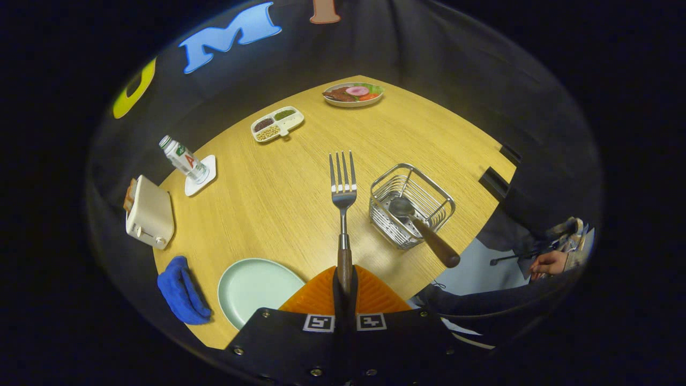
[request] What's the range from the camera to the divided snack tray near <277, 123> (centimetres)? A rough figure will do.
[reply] 42
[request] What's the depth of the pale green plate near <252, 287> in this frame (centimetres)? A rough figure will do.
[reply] 22
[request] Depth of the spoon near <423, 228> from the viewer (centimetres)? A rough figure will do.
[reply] 15
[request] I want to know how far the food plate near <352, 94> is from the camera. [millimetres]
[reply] 463
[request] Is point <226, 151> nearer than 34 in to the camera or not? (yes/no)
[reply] Yes.
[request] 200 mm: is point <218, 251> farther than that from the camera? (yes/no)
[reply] Yes.
